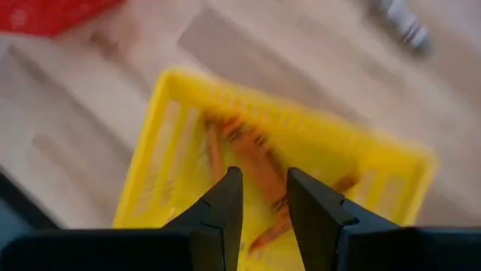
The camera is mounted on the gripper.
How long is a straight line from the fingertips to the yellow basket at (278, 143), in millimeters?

79 mm.

